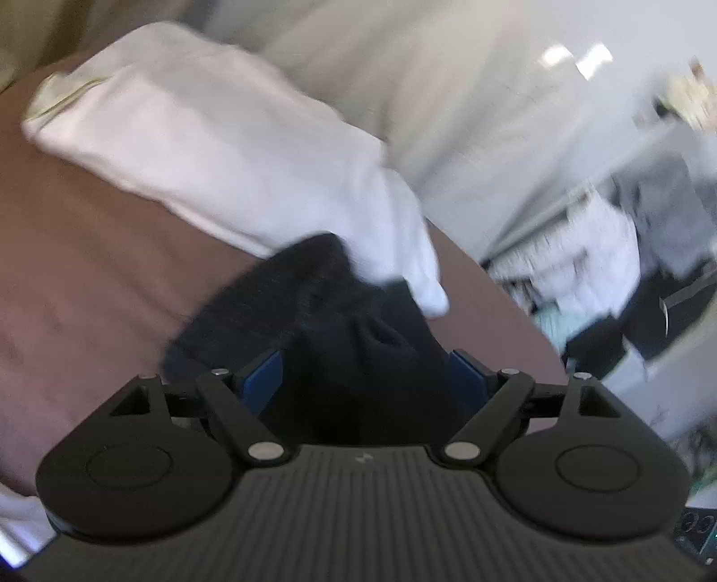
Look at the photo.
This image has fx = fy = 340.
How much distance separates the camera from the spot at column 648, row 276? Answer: Its depth is about 41.6 inches.
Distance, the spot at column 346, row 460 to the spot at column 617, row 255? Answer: approx 55.2 inches
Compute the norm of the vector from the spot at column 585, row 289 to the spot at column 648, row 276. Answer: Roughly 13.7 inches in a straight line.
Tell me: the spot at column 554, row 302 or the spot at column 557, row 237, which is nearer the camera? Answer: The spot at column 557, row 237.
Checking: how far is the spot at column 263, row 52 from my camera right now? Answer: Roughly 24.8 inches.
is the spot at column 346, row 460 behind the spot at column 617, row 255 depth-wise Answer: No.
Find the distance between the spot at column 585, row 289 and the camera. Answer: That's 44.0 inches.
